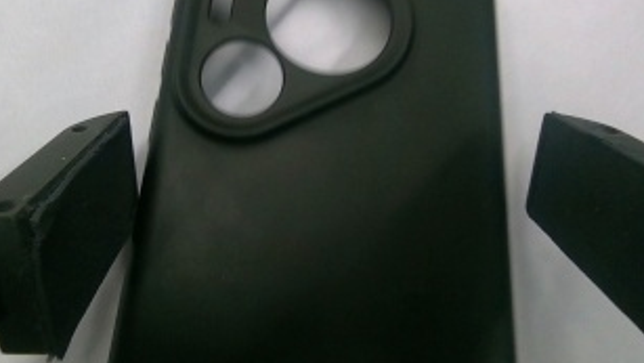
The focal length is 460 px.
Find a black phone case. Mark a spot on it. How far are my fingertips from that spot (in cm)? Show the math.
Where the fingertips would meet: pixel (326, 136), depth ≈ 11.2 cm
Black phone case: pixel (319, 265), depth ≈ 9.0 cm
Ahead = object depth - fingertip depth = 9.0 - 11.2 = -2.2 cm
Right of the fingertips ≈ -0.3 cm
Down from the fingertips ≈ 2.5 cm
Distance = sqrt(ahead^2 + right^2 + down^2) = sqrt((-2.2)^2 + (-0.3)^2 + 2.5^2) = 3.3 cm
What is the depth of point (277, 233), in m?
0.091
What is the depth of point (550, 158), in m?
0.085
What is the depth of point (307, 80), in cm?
9.9
